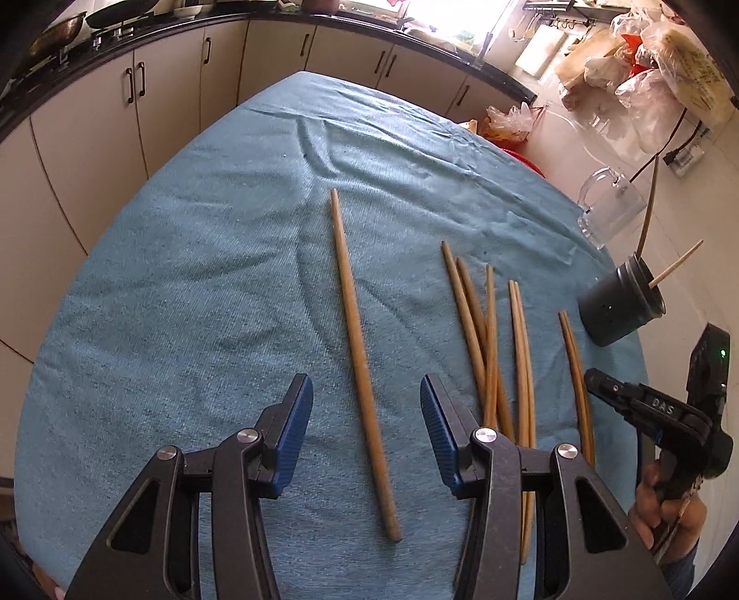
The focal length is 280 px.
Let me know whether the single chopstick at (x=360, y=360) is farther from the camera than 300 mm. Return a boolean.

False

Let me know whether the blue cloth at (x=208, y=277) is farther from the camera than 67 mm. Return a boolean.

True

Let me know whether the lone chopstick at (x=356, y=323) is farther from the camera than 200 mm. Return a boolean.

False

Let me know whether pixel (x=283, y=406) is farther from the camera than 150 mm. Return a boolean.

False

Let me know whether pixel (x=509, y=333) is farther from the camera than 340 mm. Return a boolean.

False

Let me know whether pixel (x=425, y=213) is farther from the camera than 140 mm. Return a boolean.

True

